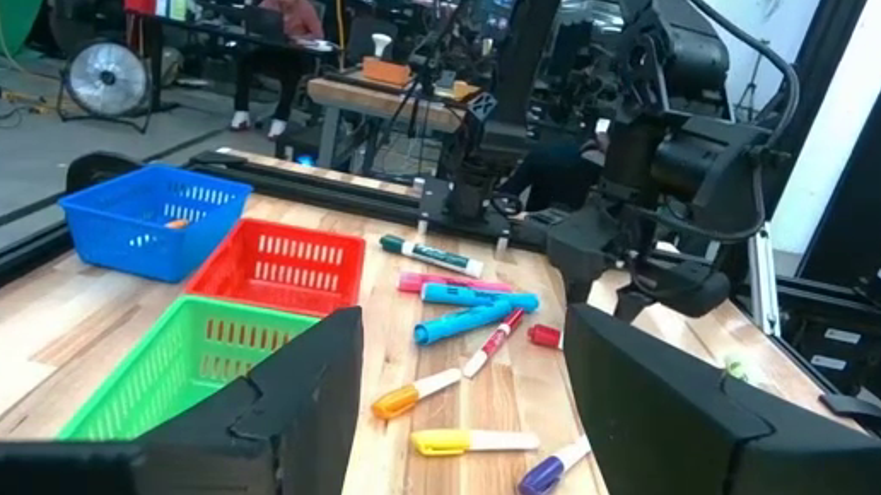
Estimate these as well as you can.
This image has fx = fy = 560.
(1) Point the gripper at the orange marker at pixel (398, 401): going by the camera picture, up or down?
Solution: down
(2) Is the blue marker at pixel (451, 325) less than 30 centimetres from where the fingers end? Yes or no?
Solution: no
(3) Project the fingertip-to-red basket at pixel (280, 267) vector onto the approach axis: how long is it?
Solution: about 37.3 centimetres
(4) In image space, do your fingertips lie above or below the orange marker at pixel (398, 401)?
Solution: above
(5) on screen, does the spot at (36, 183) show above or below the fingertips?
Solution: above
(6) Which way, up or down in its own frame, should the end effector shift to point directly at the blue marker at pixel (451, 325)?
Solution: down
